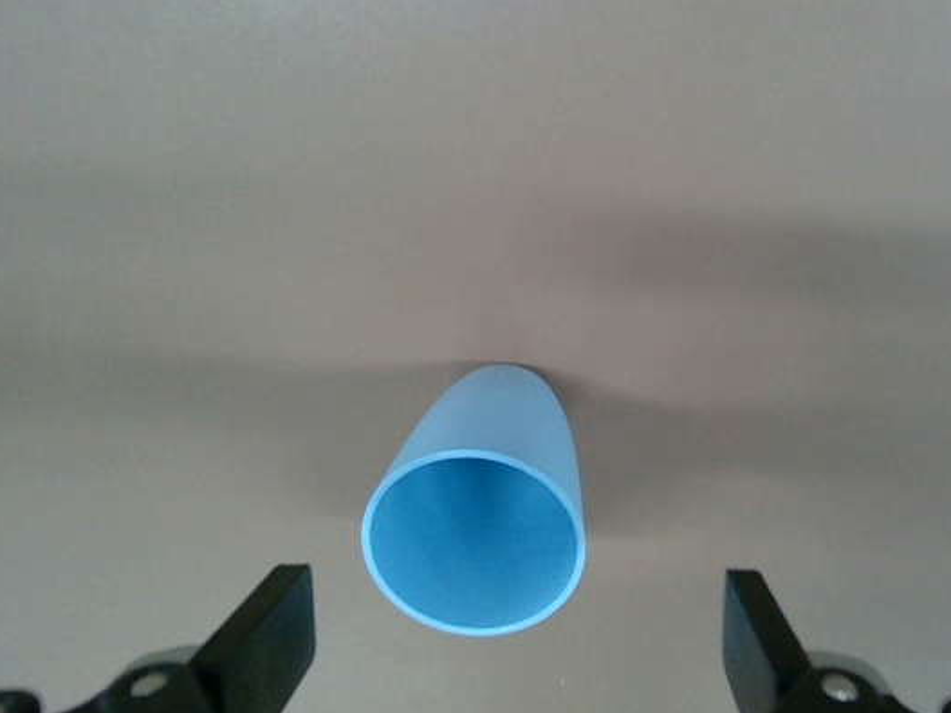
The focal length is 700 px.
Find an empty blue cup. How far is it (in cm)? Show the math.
Pixel: (475, 518)
Edge pixels: (422, 624), (560, 403)
Size in the image = √((560 − 422)² + (624 − 403)²) = 261 px
Real size ≈ 10.5 cm
Distance from the camera = focal length × real size / size in the image = 700 × 10.5 / 261 = 28.2 cm
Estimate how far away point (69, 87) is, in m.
0.29
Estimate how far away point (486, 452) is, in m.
0.23
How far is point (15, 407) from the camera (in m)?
0.34
